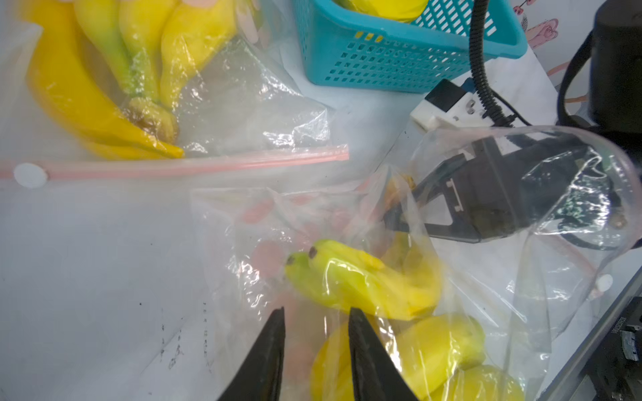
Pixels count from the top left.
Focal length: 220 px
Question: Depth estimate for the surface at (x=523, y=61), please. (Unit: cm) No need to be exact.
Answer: Approx. 46cm.

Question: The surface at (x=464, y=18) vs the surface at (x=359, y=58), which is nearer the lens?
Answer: The surface at (x=359, y=58).

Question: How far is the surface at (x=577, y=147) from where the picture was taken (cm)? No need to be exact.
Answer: Approx. 15cm.

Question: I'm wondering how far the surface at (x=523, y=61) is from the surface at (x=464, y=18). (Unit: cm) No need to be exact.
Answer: Approx. 29cm.

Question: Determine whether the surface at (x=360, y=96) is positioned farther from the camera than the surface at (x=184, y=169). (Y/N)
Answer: Y.

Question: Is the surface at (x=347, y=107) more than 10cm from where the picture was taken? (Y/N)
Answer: Y.

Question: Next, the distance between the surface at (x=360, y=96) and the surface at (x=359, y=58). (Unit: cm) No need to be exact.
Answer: Approx. 7cm.

